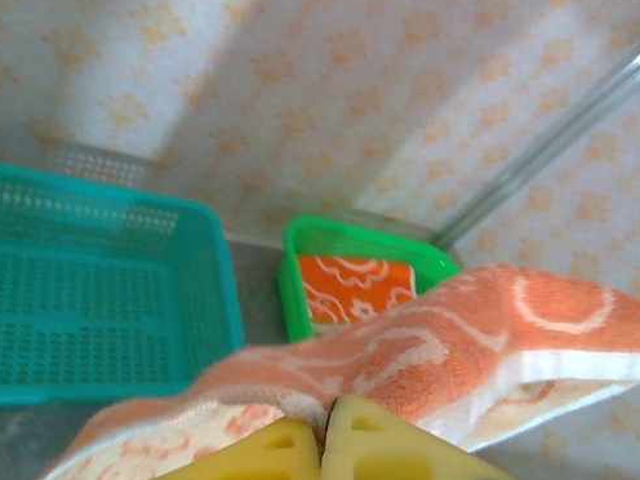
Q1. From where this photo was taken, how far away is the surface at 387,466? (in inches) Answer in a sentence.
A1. The range from the camera to the surface at 387,466 is 2.8 inches.

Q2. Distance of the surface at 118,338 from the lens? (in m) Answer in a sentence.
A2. The surface at 118,338 has a depth from the camera of 0.604 metres.

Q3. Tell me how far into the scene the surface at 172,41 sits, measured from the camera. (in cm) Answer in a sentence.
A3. The camera is separated from the surface at 172,41 by 56.3 centimetres.

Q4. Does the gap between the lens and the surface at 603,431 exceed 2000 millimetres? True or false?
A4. False

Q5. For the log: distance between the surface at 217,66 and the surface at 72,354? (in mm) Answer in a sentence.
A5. From the surface at 217,66 to the surface at 72,354 it is 370 millimetres.

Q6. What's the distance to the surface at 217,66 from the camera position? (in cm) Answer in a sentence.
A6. In this image, the depth of the surface at 217,66 is roughly 60.0 centimetres.

